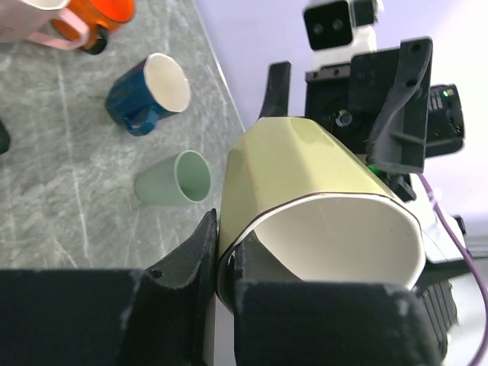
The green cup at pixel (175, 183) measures seven centimetres across.
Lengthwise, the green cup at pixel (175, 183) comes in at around twelve centimetres.
